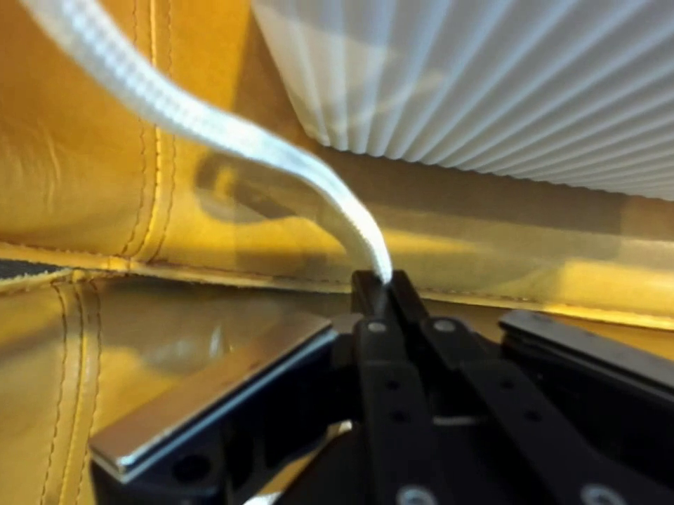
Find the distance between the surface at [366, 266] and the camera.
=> approx. 19.2 cm
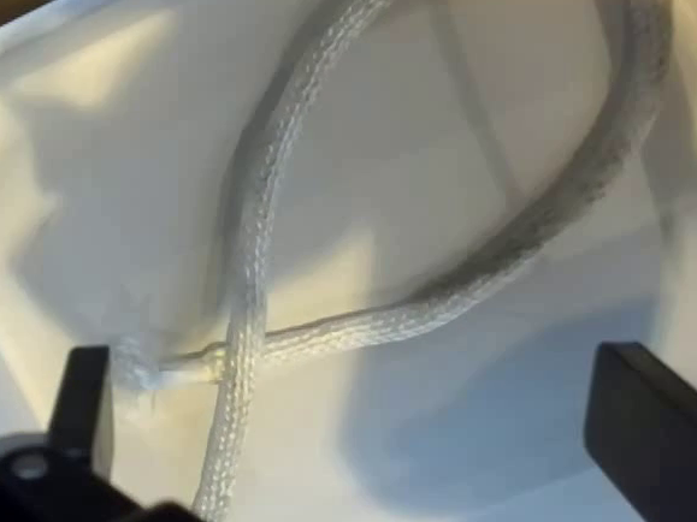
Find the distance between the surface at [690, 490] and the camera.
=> approx. 13.7 cm
